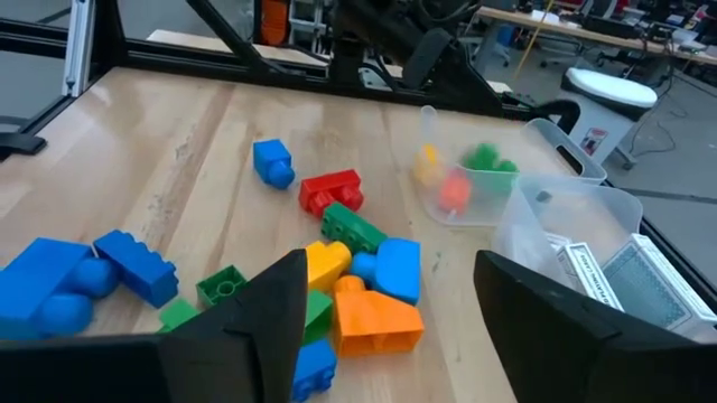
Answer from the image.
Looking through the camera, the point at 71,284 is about 25 centimeters away.
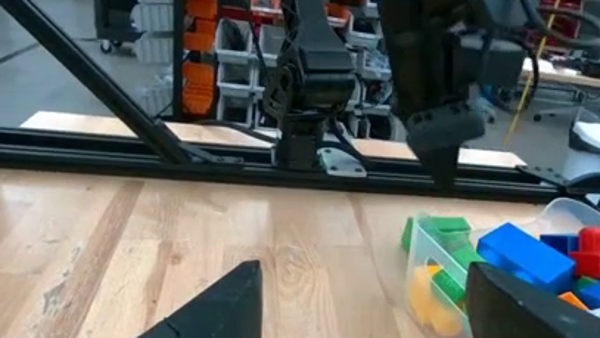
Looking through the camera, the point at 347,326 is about 36 centimeters away.
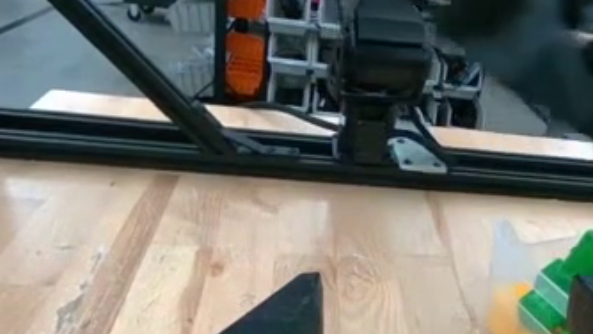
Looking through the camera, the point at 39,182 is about 53 centimeters away.
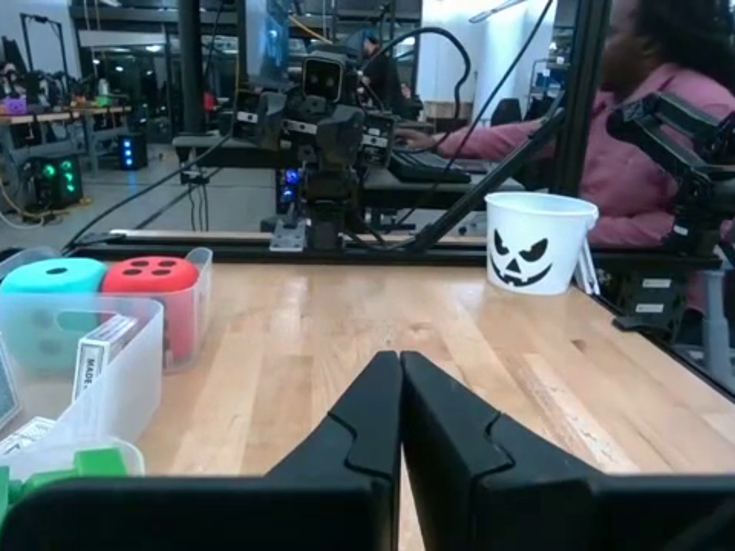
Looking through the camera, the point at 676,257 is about 81 centimeters away.
